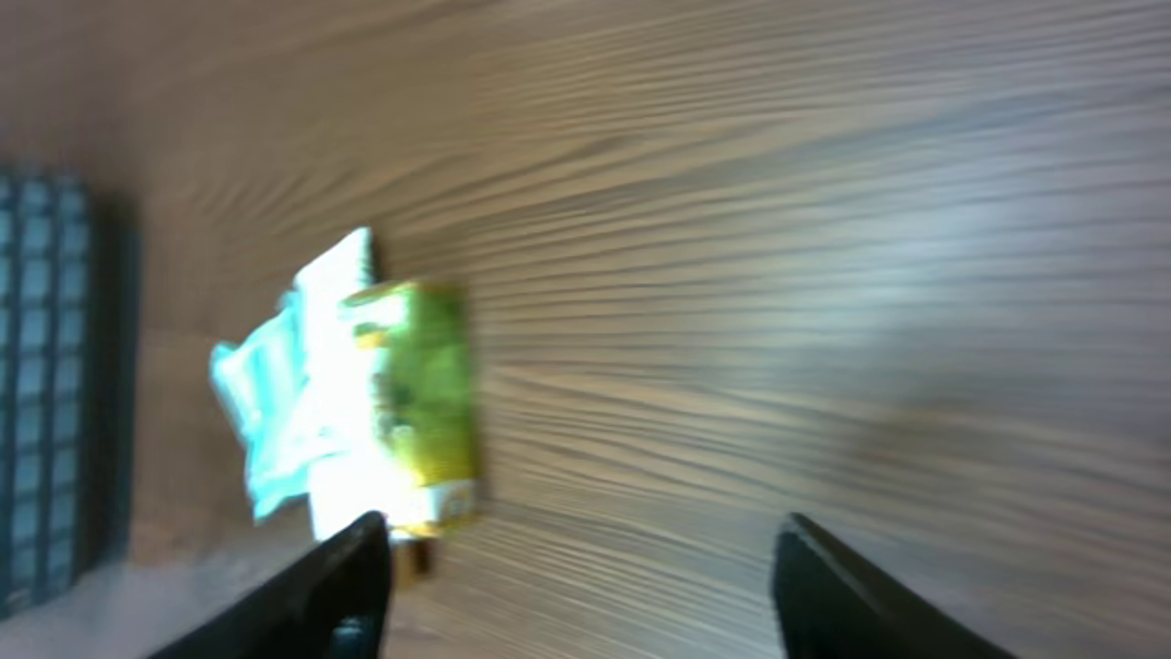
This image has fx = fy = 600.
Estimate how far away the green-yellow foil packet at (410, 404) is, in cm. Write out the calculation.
True span: about 12.7 cm
Edge pixels: (401, 284), (421, 534)
Span in pixels = sqrt((421 - 401)^2 + (534 - 284)^2) = 251 px
Distance = focal length * true span / span in pixels = 600 * 12.7 / 251 = 30.4 cm
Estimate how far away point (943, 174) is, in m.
0.228
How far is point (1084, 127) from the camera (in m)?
0.208
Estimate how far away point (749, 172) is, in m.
0.264
